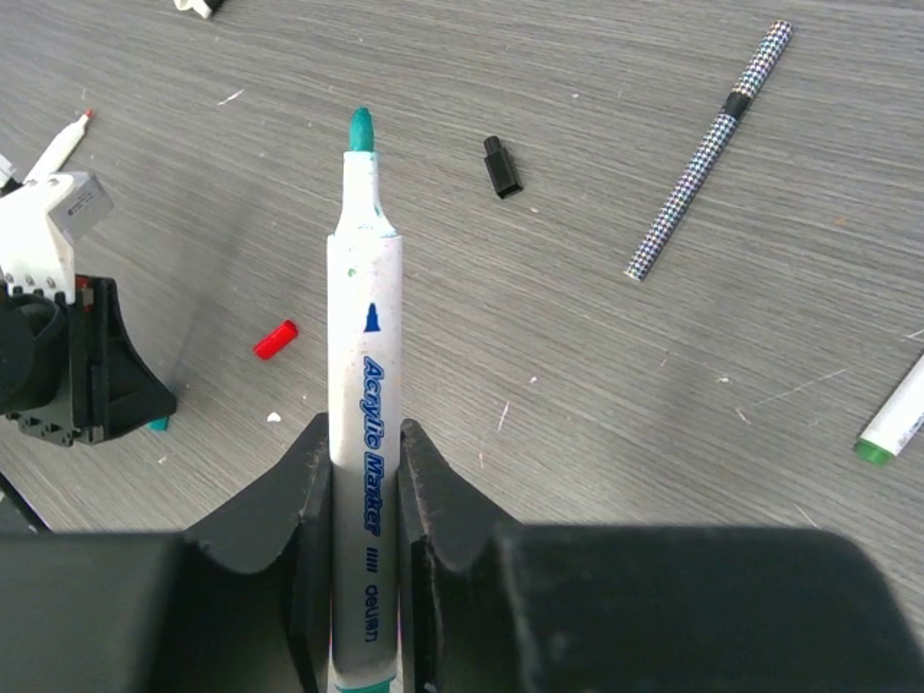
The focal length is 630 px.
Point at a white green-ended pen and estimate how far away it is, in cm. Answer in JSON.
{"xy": [364, 241], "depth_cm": 10.1}
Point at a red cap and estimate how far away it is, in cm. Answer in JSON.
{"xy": [270, 345], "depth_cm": 40.3}
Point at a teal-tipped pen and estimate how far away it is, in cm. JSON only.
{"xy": [360, 143], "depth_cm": 10.1}
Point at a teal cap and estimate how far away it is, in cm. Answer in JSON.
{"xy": [871, 454], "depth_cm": 24.6}
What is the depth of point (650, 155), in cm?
30.7
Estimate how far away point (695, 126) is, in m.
0.298
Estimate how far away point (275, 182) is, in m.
0.429
